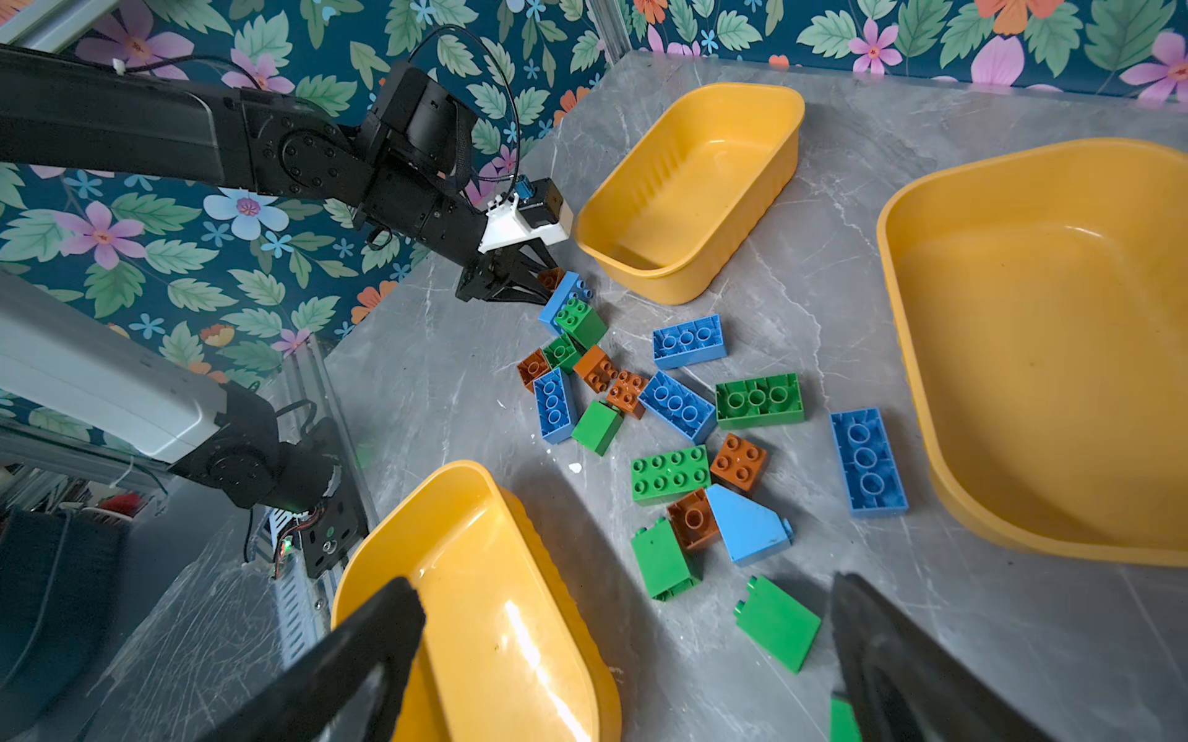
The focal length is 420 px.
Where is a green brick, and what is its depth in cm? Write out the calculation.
Position in the image: (777, 622)
Edge pixels: (759, 645), (793, 599)
Span in pixels = √((793 − 759)² + (645 − 599)²) = 57 px
Real span ≈ 3.2 cm
Distance = focal length × real span / span in pixels = 420 × 3.2 / 57 = 23.6 cm
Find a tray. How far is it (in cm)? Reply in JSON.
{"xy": [1033, 251], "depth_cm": 31.3}
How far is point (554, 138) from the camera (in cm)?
70.6
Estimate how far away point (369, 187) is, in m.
0.342
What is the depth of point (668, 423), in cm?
34.1
